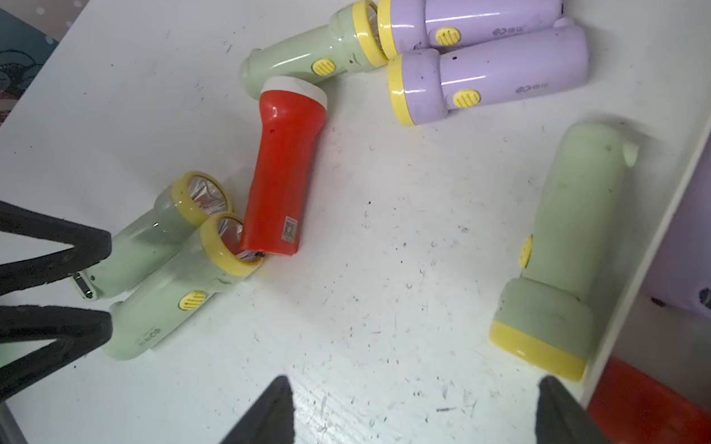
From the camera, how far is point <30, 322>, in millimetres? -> 169 mm
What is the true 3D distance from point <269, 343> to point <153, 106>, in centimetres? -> 26.7 cm
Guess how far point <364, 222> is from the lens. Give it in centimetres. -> 26.9 cm
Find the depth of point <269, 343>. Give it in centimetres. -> 28.2 cm
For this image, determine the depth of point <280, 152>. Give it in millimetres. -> 268 mm
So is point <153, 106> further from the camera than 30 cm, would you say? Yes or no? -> Yes
